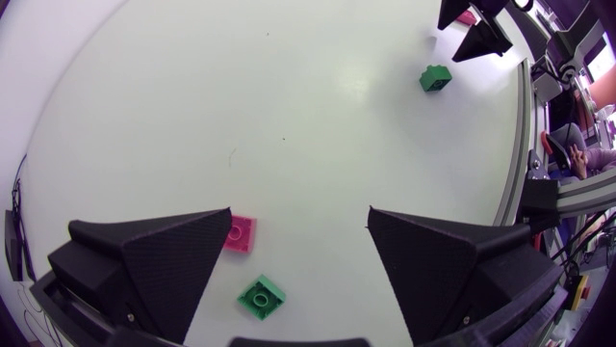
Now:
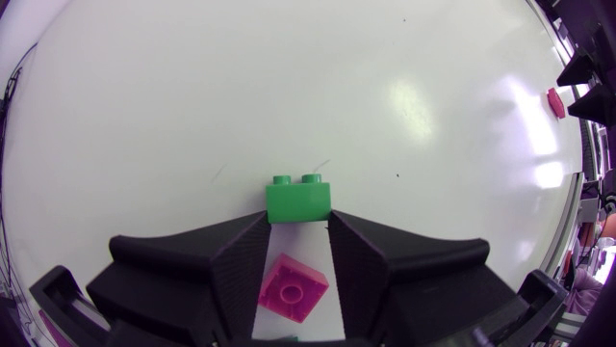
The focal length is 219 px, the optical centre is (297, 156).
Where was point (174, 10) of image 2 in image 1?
[126, 98]
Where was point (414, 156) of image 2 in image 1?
[293, 122]
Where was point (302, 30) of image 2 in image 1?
[201, 80]
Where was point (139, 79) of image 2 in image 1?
[121, 149]
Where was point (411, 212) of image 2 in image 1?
[305, 158]
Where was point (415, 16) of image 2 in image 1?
[276, 26]
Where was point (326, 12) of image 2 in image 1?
[213, 60]
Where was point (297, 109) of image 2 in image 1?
[210, 128]
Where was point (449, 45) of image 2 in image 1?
[309, 32]
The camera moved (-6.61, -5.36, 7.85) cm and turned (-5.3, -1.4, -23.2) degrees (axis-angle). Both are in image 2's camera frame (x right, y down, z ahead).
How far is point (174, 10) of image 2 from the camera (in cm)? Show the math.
In image 1: (126, 98)
Lens distortion: too large to triangulate
Depth ~ 15.5 cm
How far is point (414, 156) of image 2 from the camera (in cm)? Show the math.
In image 1: (293, 122)
Lens distortion: too large to triangulate
Depth ~ 14.4 cm
